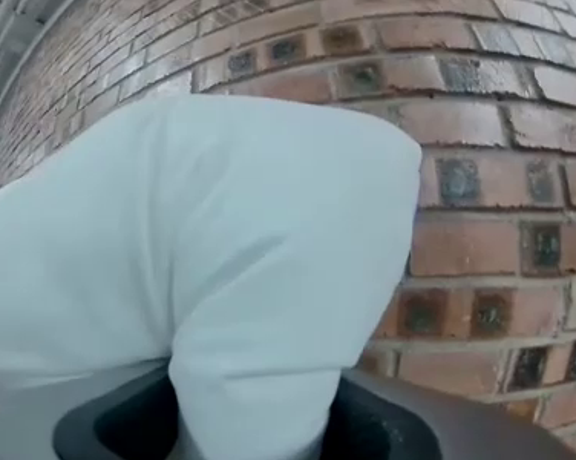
the surface at (x=225, y=68) ↔ the surface at (x=310, y=46) distance: 11 cm
depth reading for the surface at (x=225, y=68): 28 cm
the surface at (x=282, y=46) depth (from camera): 26 cm
distance from camera to the surface at (x=310, y=46): 25 cm
farther of the surface at (x=175, y=72) and the surface at (x=449, y=310): the surface at (x=175, y=72)
estimated 3D distance, the surface at (x=210, y=85) to the surface at (x=175, y=72): 9 cm
